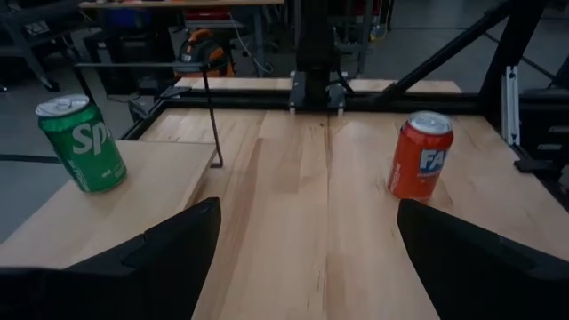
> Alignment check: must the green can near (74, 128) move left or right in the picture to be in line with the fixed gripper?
Right.
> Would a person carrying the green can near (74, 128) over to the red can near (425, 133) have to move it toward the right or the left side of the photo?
Right.
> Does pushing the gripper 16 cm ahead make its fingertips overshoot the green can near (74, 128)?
No.
